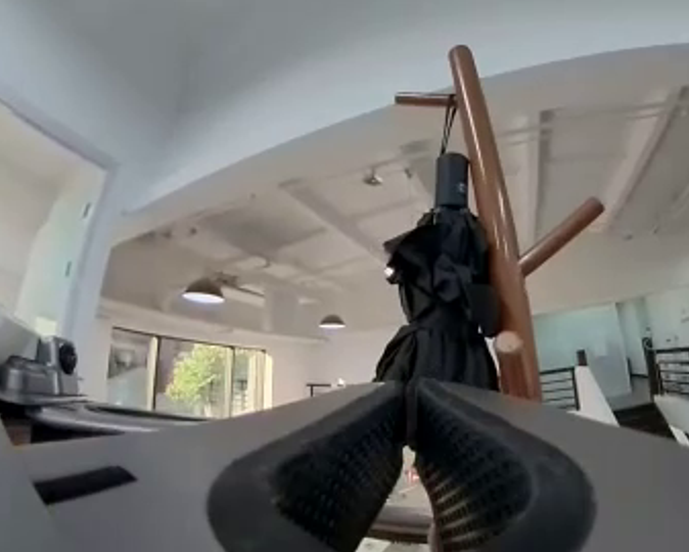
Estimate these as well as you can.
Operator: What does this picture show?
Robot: A folded black umbrella hangs from a brown wooden rack in a bright, white-walled interior, seen past the dark jaws of a gripper.
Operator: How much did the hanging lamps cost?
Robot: The photo can't tell me what the lamps cost.
Operator: In this picture, how far from the camera is the umbrella near (442, 285) (centimeters)? No need to be exact.
Robot: approximately 23 cm
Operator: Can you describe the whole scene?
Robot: The view looks up from behind a gripper with two dark, textured fingers toward a black umbrella hanging on a wooden stand with pegs. Behind it is a bright room with a white beamed ceiling, dome-shaped hanging lamps and windows with greenery outside. Dark railings are visible at the right, and a grey and black device sits at the left edge.
